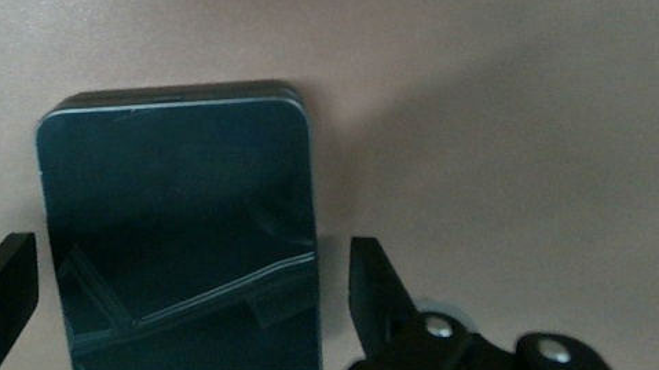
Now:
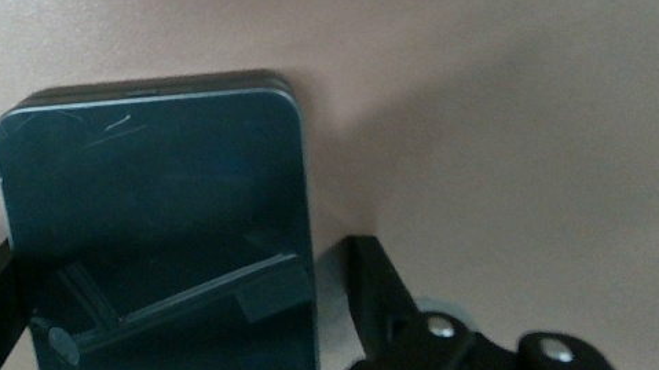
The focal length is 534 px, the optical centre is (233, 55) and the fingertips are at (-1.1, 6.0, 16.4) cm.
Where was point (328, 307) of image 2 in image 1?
[330, 297]
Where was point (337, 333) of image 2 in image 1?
[338, 322]
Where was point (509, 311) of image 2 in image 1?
[504, 302]
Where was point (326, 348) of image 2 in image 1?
[328, 337]
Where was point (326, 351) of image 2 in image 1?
[328, 340]
